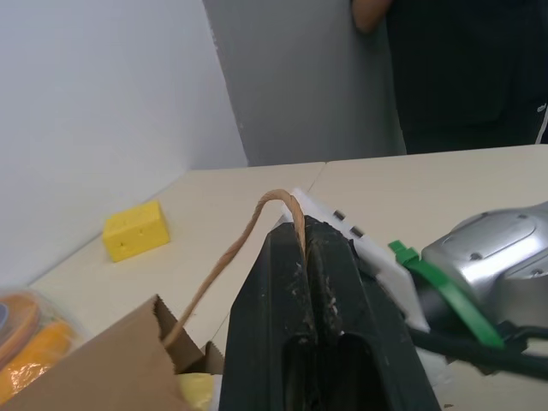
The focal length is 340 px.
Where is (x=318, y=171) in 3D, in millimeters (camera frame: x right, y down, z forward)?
(77, -62, 699)

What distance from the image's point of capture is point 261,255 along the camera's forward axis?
0.075 metres

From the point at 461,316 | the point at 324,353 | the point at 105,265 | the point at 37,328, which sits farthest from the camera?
the point at 105,265

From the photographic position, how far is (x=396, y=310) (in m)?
0.062

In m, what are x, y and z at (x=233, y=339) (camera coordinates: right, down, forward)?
(-0.009, 0.025, 0.060)

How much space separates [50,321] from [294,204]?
448 mm

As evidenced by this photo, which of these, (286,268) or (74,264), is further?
(74,264)

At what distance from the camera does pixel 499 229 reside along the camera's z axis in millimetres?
183

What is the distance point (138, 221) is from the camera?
0.595 metres

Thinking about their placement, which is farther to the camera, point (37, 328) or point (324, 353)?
point (37, 328)

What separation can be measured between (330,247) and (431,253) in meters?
0.139

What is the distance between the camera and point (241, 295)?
6.7cm

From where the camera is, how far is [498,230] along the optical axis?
183 mm

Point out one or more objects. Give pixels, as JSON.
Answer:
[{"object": "person", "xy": [445, 61]}]

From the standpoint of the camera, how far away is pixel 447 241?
0.191 meters

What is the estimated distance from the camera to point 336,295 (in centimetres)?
6.1

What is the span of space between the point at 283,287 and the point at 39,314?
461 mm

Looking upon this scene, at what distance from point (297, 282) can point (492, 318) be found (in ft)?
0.480
